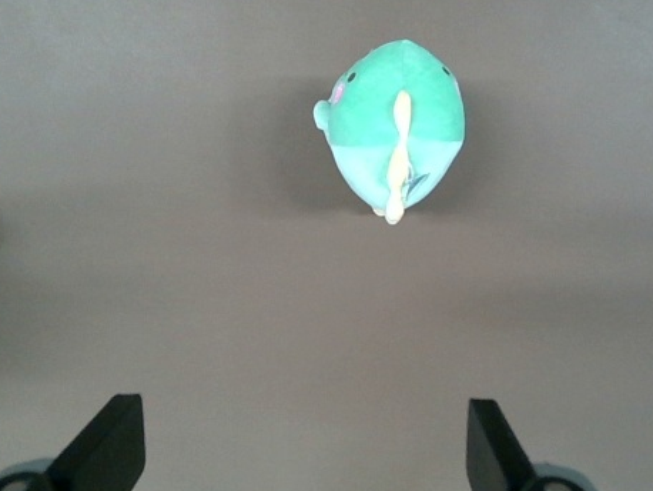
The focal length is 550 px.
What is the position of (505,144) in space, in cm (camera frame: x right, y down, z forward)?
(18.3, -10.3, 55.3)

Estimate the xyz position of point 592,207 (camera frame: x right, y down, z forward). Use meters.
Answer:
(0.278, -0.039, 0.563)

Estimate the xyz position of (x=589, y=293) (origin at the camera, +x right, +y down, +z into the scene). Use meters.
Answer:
(0.284, 0.051, 0.587)

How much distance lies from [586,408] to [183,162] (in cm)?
52.4

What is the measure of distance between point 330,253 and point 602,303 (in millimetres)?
300

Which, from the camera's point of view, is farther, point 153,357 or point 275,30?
point 153,357

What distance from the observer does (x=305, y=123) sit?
0.561 metres

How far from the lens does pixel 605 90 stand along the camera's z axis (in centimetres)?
53.1

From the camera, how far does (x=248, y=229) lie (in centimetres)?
59.5

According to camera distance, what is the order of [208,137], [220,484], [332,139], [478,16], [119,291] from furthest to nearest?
1. [220,484]
2. [119,291]
3. [208,137]
4. [478,16]
5. [332,139]

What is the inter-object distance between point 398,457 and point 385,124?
433mm

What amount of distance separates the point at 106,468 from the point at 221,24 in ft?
1.618

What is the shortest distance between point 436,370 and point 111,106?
0.451m

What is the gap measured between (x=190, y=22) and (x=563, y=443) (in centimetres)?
61.6

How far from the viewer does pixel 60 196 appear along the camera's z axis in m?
0.599

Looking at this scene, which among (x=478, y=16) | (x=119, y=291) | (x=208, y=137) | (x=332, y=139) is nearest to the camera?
(x=332, y=139)

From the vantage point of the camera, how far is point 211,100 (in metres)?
0.561

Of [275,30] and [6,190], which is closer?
[275,30]

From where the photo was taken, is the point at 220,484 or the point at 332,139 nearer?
the point at 332,139

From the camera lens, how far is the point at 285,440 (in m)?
0.660

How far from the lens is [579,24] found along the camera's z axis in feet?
1.694

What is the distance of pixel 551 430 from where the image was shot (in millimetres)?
634

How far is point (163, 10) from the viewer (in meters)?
0.541
